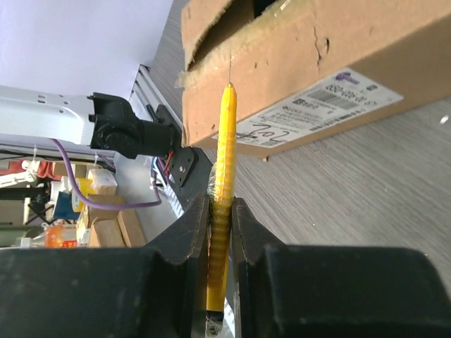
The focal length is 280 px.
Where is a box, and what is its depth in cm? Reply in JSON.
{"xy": [103, 184], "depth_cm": 73.8}
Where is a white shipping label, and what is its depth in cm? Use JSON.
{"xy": [347, 95], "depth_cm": 17.8}
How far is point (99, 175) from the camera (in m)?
0.766
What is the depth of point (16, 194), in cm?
123.2
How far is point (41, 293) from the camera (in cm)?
3.0
